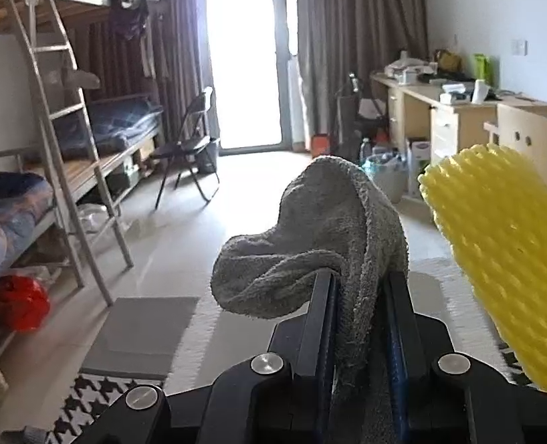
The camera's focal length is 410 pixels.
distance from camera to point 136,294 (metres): 1.94
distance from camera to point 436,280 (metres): 0.25
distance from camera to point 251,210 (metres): 2.74
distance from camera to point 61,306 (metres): 1.82
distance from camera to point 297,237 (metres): 0.14
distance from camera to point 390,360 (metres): 0.09
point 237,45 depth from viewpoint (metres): 3.58
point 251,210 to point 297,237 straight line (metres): 2.60
